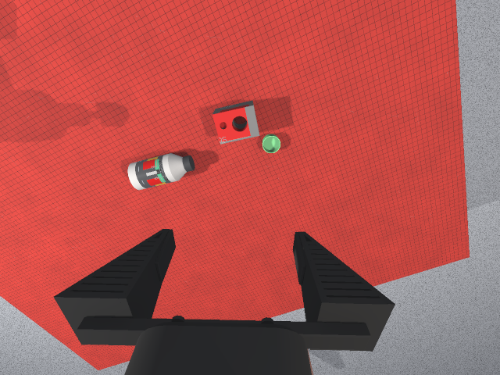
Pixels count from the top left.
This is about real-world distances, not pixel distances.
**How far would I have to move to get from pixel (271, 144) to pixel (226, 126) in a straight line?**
10.6 centimeters.

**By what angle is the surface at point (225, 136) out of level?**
0°.

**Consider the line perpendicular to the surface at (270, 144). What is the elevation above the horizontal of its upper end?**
90°.

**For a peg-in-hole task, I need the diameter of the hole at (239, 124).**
2.6 centimeters.

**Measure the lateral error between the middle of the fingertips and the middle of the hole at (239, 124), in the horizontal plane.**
0.3 centimeters.

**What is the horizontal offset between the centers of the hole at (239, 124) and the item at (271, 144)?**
7.7 centimeters.

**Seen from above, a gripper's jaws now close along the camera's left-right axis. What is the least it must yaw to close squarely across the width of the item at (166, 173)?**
78°.

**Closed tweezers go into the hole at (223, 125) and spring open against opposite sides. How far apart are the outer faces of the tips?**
1.2 centimeters.

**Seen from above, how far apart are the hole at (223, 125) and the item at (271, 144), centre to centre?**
9.9 centimeters.

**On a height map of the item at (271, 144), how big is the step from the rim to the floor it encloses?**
1.5 centimeters.

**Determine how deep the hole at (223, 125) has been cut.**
0.8 centimeters.

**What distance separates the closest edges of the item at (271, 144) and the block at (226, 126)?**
2.0 centimeters.

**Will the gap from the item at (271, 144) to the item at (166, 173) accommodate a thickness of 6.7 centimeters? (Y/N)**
Y.

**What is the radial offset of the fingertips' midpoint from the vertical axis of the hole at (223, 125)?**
3.0 centimeters.

